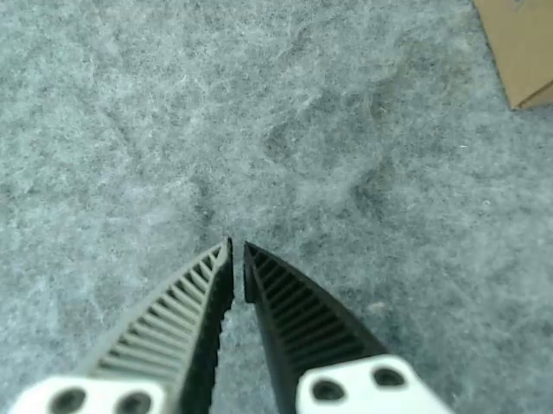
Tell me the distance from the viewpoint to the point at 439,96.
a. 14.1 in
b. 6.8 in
b
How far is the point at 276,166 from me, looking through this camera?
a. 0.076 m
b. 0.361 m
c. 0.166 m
c
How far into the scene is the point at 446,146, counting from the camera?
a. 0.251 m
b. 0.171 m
b
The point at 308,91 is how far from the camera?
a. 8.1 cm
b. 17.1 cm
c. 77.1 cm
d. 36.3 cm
b
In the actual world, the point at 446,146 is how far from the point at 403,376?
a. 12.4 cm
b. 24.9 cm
a
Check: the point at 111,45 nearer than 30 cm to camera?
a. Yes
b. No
a
